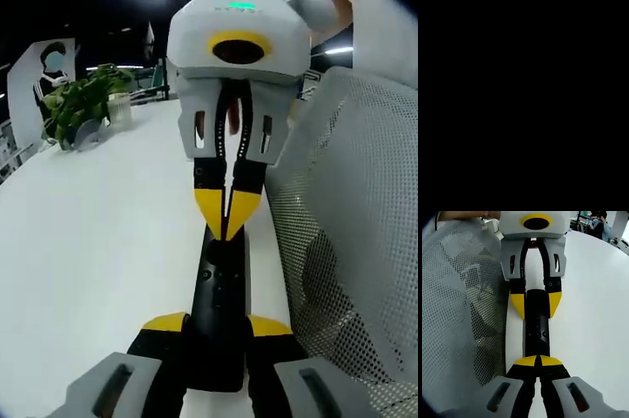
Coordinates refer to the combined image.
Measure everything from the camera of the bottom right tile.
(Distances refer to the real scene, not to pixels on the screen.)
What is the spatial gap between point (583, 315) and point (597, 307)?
0.049 meters

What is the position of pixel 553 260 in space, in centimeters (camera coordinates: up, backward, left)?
(7.5, -10.4, -3.6)

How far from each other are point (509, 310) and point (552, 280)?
104mm

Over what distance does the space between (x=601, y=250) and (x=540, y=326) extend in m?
0.560

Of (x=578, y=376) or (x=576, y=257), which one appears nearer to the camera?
(x=578, y=376)

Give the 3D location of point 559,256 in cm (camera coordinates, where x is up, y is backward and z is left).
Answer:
(8.2, -10.0, -4.4)

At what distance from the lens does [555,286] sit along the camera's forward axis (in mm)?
123

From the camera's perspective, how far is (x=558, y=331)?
157mm

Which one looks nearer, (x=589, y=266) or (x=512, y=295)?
(x=512, y=295)

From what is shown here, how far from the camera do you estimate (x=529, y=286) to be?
20.1 cm

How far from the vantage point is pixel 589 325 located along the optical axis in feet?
0.495

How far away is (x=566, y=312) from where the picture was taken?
6.64 inches

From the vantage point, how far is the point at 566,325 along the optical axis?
0.159m

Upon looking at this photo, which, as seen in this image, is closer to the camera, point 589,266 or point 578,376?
point 578,376

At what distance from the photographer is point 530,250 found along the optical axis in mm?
267

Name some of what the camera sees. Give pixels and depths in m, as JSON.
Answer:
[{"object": "remote", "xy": [536, 333], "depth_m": 0.145}]

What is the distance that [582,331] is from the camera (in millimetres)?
150

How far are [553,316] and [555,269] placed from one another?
0.089 meters
